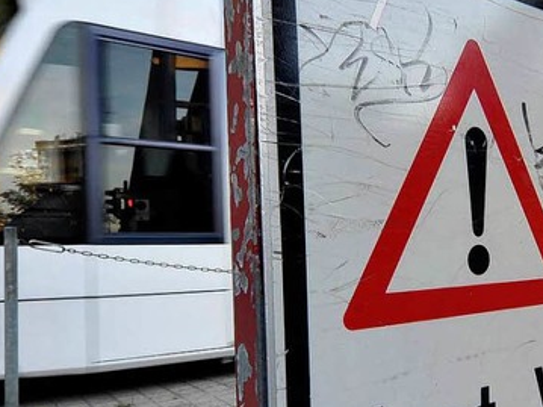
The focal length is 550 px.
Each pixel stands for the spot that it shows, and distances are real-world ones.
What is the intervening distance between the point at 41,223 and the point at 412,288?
145 inches

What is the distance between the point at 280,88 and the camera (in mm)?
682

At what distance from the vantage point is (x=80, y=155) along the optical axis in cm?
395

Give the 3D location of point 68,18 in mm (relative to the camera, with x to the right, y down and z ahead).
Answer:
(-1490, -1356, 3875)

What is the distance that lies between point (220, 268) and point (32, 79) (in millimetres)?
2064

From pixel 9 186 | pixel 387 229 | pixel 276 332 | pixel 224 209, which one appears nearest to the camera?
pixel 276 332

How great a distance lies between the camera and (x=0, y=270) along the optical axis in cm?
386

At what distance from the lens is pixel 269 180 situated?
67cm

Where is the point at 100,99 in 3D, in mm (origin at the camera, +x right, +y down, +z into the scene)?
(-1274, -779, 3983)

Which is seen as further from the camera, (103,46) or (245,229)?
(103,46)

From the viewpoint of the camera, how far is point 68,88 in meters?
3.94

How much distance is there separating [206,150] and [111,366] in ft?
5.89

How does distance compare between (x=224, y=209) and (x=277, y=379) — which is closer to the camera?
(x=277, y=379)

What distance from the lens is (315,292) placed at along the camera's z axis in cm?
71

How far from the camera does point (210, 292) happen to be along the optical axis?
4.61 metres

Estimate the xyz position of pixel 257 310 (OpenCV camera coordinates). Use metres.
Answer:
(-0.02, 0.13, 0.67)

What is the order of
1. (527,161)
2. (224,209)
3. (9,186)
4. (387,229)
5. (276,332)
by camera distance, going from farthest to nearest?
1. (224,209)
2. (9,186)
3. (527,161)
4. (387,229)
5. (276,332)

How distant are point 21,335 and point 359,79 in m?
3.85

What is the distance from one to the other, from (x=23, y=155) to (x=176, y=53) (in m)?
1.41

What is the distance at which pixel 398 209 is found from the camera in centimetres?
81

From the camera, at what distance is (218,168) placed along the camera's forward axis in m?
4.44

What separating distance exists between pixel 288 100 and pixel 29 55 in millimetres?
3649

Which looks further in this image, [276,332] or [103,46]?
[103,46]
